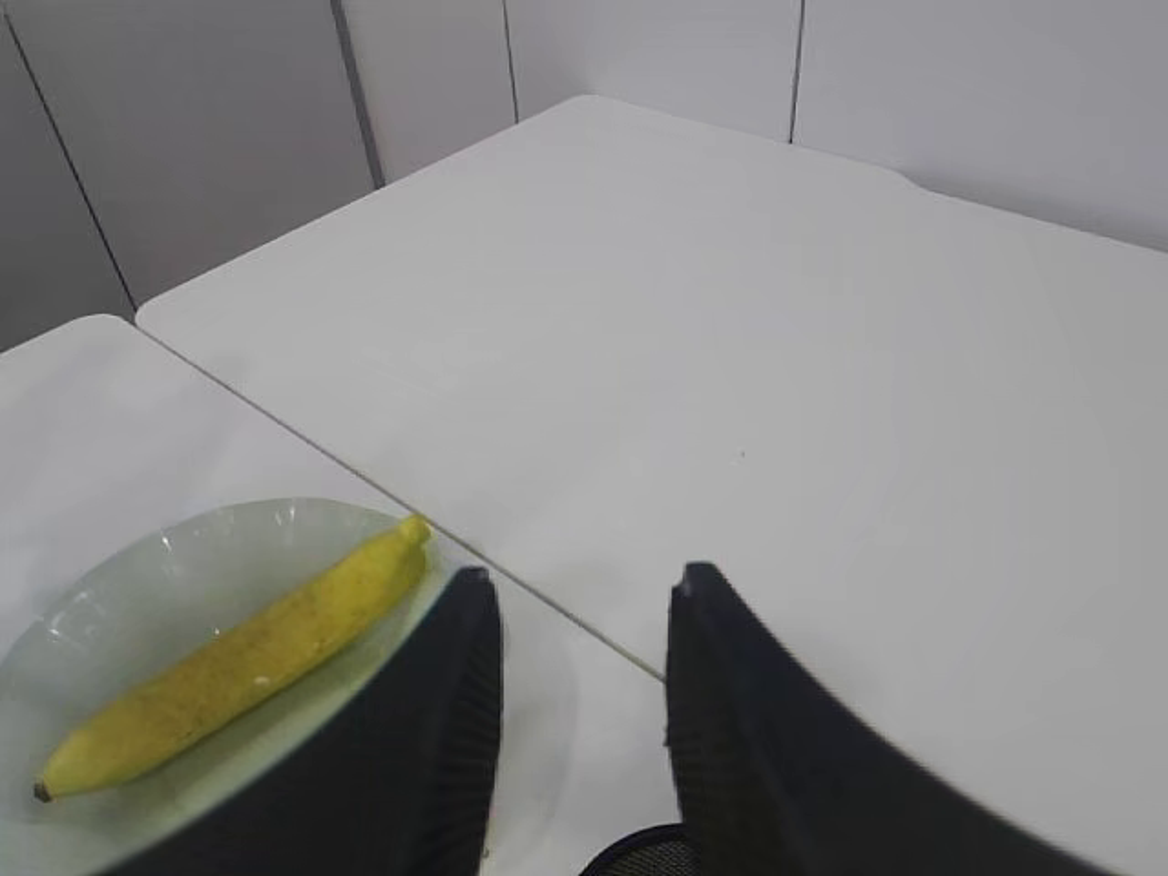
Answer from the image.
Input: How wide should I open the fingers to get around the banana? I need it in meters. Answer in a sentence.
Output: A gripper closing on the banana needs an opening of about 0.038 m.
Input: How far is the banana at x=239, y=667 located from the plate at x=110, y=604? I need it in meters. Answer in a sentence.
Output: The distance of the banana from the plate is about 0.081 m.
